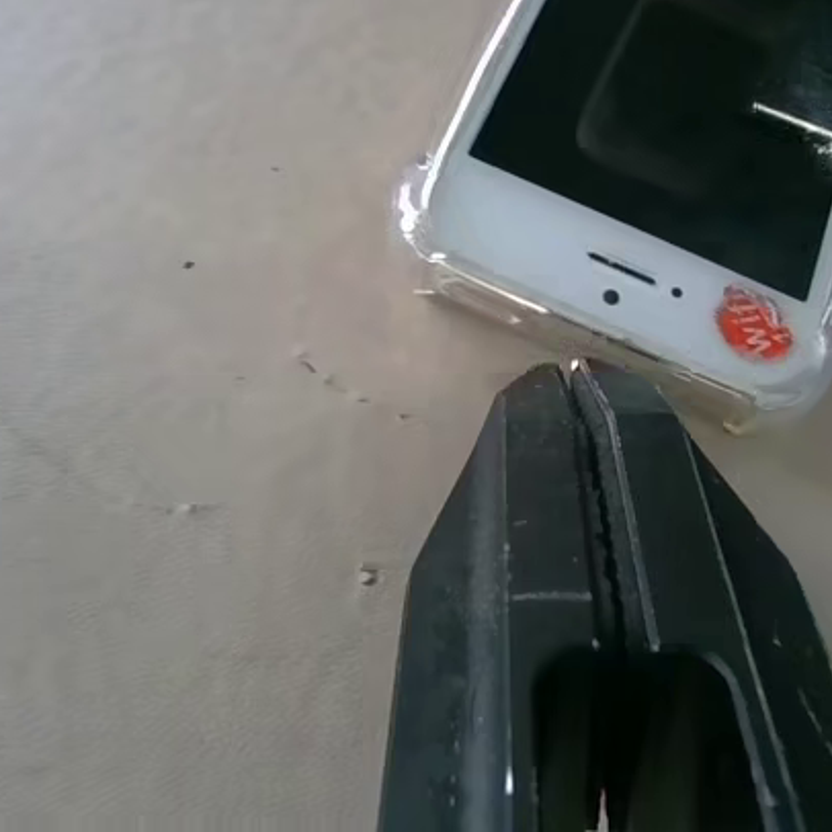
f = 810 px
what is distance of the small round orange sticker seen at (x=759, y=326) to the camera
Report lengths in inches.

4.2

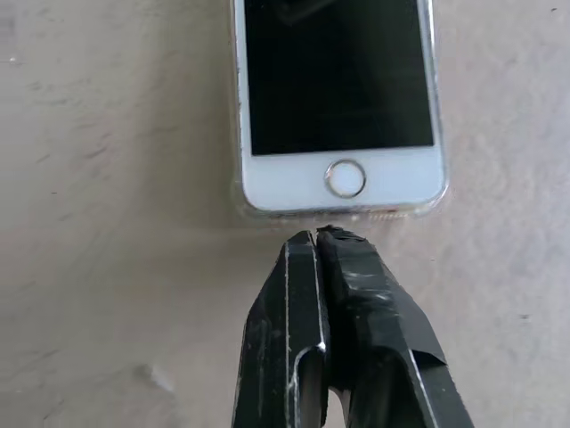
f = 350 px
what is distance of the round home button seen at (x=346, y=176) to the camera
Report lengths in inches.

3.8

